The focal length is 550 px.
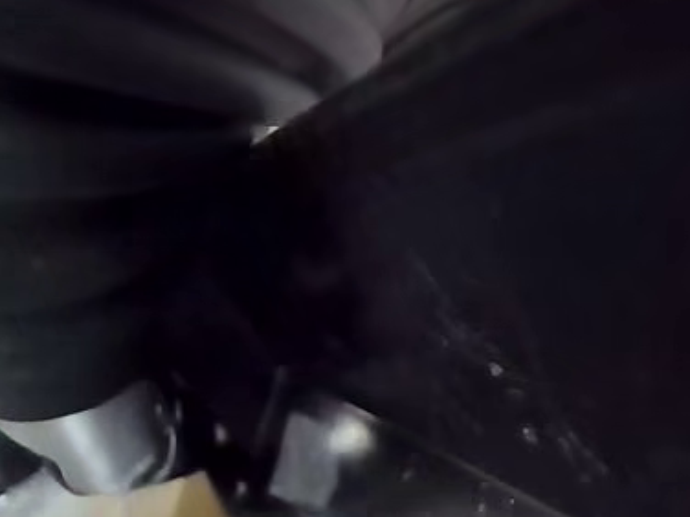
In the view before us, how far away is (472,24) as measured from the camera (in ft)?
0.228

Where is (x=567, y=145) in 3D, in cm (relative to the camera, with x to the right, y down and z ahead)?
(2.8, -1.4, 7.2)

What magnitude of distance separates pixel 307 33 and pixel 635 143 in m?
0.043

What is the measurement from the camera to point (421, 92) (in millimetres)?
78

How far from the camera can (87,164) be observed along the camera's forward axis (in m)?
0.072

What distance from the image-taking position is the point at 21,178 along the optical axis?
68mm

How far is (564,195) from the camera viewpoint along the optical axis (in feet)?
0.243

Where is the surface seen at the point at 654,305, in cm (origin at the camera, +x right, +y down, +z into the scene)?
(4.1, 0.6, 7.2)

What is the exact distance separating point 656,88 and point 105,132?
0.212ft

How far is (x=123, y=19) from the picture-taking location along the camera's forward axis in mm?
64

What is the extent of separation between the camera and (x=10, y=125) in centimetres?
6.5

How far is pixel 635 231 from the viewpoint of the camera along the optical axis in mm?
70

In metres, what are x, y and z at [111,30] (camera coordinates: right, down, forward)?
(-0.026, -0.025, 0.064)

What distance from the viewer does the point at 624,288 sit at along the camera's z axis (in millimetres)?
73

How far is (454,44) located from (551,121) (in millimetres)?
16
